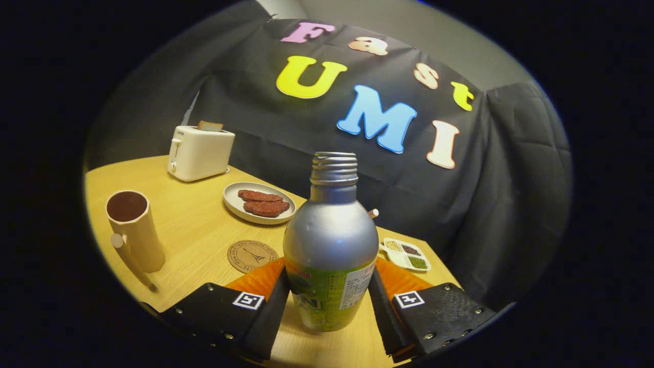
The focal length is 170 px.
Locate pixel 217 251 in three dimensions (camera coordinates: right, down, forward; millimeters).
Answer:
(-155, 94, 174)

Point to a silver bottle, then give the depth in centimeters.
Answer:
(330,240), 8.2 centimeters

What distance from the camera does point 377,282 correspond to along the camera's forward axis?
0.304ft

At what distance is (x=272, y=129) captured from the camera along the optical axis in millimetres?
599

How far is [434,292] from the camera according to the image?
62 mm

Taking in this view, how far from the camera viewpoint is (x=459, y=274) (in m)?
0.485

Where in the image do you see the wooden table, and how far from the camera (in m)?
(199, 229), 0.195 m

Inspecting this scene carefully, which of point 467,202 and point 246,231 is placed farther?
point 467,202

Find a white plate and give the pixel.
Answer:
(235, 204)

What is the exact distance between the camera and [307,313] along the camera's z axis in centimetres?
10.3

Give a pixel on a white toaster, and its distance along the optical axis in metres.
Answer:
[199,153], 0.303 metres

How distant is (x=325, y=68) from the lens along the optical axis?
1.810ft

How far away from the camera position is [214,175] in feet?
1.418

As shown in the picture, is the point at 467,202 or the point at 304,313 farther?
the point at 467,202

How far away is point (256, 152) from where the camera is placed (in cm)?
61.3

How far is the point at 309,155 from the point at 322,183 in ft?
1.859

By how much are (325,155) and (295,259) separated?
0.069m

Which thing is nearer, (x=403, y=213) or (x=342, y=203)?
(x=342, y=203)

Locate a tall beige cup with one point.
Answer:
(135,233)

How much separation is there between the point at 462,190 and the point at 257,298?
0.919 m

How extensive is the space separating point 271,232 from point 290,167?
40.8 cm

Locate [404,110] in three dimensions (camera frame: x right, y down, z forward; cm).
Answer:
(32.3, -41.0, 61.2)

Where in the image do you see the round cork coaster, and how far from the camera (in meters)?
[252,256], 0.196 meters
